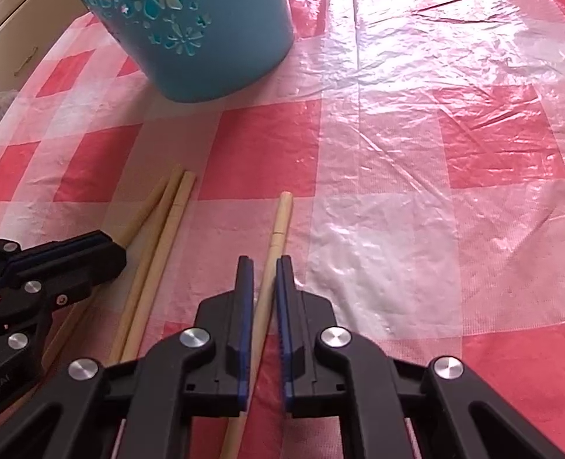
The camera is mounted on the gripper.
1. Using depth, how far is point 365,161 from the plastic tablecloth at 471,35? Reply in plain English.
approx 0.107 m
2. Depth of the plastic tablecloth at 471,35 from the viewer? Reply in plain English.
About 0.160 m from the camera.
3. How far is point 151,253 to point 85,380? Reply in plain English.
Somewhere around 0.094 m.
